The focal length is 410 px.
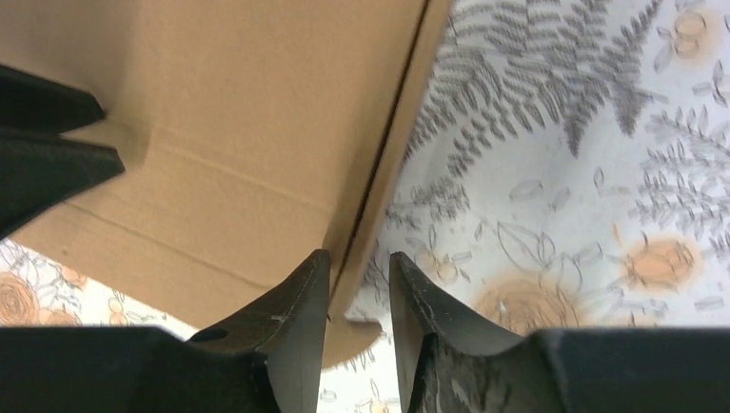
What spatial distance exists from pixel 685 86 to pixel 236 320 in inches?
6.48

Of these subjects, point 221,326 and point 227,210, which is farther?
point 227,210

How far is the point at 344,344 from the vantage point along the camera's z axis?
0.179 metres

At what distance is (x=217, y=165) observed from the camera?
16.0cm

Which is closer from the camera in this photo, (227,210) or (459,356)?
(459,356)

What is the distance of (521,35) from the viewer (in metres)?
0.155

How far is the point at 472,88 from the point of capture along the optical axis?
0.531 ft

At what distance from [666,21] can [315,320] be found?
0.507ft

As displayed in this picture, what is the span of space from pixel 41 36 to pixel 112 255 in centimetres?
9.8

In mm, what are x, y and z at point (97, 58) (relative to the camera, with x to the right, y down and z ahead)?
(-110, -61, 168)

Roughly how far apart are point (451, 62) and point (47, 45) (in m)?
0.170

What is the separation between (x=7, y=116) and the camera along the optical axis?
145 millimetres

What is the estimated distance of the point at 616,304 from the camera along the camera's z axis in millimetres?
159

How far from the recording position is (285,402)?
0.228 feet

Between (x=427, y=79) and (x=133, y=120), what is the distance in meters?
0.119

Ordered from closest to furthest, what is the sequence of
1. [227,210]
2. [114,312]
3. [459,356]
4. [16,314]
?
[459,356] < [227,210] < [114,312] < [16,314]

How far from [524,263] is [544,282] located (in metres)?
0.011

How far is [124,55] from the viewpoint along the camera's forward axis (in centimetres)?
16.4

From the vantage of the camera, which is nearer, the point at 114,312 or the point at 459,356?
the point at 459,356

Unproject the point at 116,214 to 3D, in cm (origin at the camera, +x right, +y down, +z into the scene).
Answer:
(-10.7, 0.4, 17.5)

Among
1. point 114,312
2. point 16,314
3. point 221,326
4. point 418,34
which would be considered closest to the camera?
point 221,326

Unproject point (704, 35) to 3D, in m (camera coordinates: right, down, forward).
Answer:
(0.116, -0.058, 0.140)

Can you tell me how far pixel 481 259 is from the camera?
0.170m
